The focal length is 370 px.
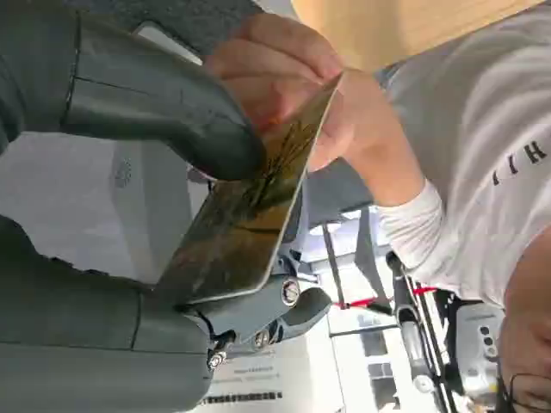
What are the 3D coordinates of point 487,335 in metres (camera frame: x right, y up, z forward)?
(0.813, -0.496, 1.479)

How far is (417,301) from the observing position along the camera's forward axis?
1.63 metres

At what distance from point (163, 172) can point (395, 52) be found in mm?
874

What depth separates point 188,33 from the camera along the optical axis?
1.33 metres

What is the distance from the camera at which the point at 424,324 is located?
159.8cm

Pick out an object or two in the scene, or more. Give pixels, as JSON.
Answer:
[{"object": "card", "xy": [245, 216]}]

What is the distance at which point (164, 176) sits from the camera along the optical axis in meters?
1.20

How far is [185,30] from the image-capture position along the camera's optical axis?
131.7cm

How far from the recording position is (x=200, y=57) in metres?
1.44

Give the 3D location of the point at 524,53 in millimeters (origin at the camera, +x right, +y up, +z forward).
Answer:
(387, 238, 606)

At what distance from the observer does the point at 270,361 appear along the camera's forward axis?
15.731 ft

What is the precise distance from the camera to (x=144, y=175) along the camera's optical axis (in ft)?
3.71
